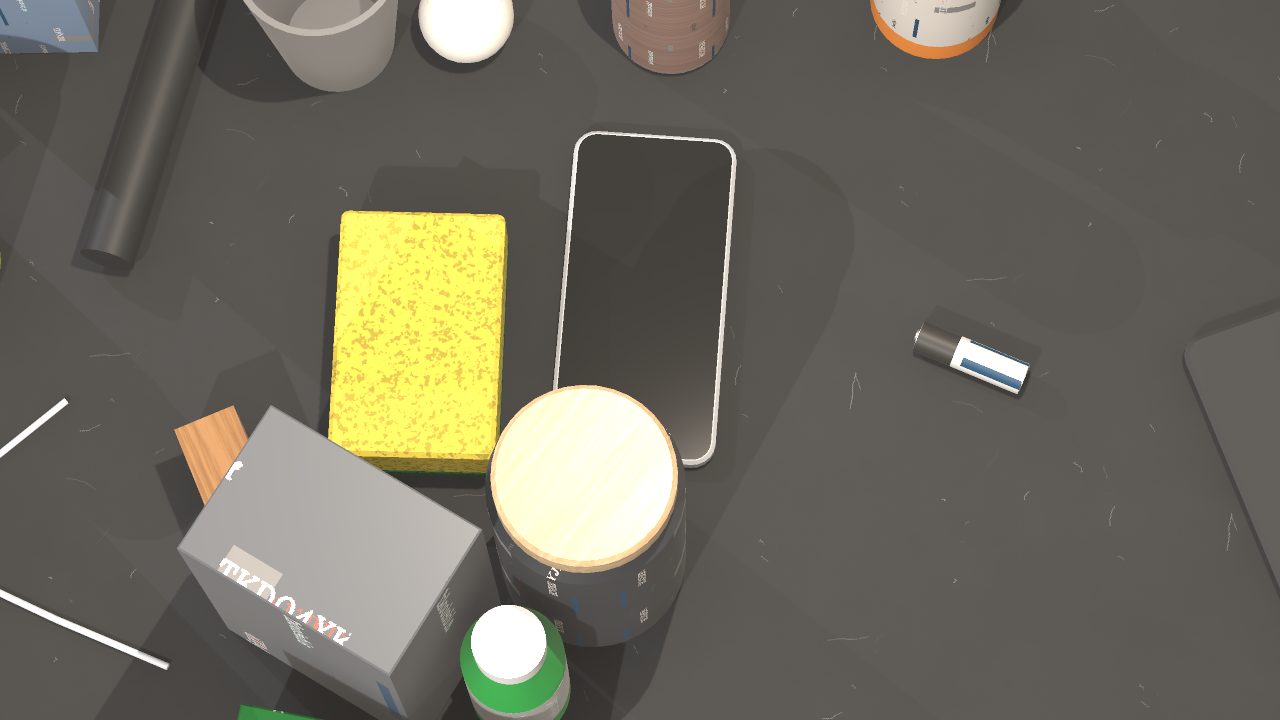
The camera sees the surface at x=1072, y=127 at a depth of 5 ft.
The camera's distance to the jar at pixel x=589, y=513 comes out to 4 ft.
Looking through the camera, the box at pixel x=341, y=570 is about 4 ft away.
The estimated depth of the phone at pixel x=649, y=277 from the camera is 5 ft.
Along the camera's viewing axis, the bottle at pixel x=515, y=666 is 4 ft out.
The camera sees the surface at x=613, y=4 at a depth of 5 ft.
